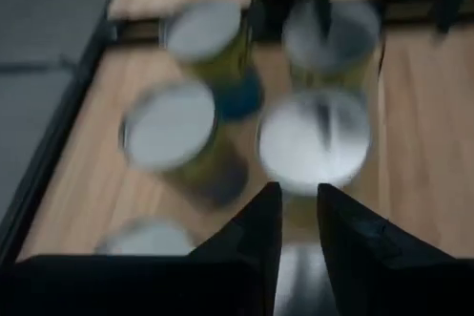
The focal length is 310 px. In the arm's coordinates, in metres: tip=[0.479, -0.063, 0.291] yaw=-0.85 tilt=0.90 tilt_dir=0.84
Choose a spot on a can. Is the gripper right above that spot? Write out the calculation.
Can: pixel (175, 144)
Where the gripper would land: (324, 291)
Error right in the image ≈ -0.083 m
Error up in the image ≈ 0.062 m
Image right, in the arm's axes = (cos(yaw), sin(yaw)) = (cos(-0.85), sin(-0.85)) = (0.660, -0.751)
Image up, in the arm's axes = (-sin(yaw), cos(yaw)) = (0.751, 0.660)
Move = error right · image right + error up · image up = -0.083 · (0.660, -0.751) + 0.062 · (0.751, 0.660) = (-0.008, 0.103) m
Goal = tip + move = (0.479, -0.063) + (-0.008, 0.103) = (0.471, 0.040) m
Distance to move = √((-0.008)² + 0.103²) = 0.103 m
Lined up (within 0.02 m)? 0.103 ≥ 0.02, so no
